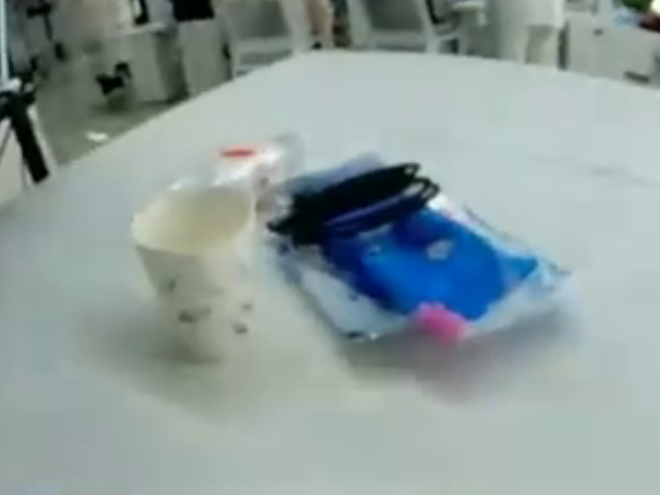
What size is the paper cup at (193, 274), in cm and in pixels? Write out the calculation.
True size: about 9.9 cm
Edge pixels: (193, 188), (193, 357)
Size in the image = 357 - 188 = 169 px
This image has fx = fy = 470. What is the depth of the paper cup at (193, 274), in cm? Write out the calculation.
Distance from the camera = focal length * true size / size in the image = 470 * 9.9 / 169 = 27.5 cm
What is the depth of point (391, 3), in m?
2.255
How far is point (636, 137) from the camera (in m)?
0.471
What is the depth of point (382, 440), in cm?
21.2
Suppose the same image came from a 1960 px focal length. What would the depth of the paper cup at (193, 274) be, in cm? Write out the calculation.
Distance from the camera = focal length * true size / size in the image = 1960 * 9.9 / 169 = 114.8 cm
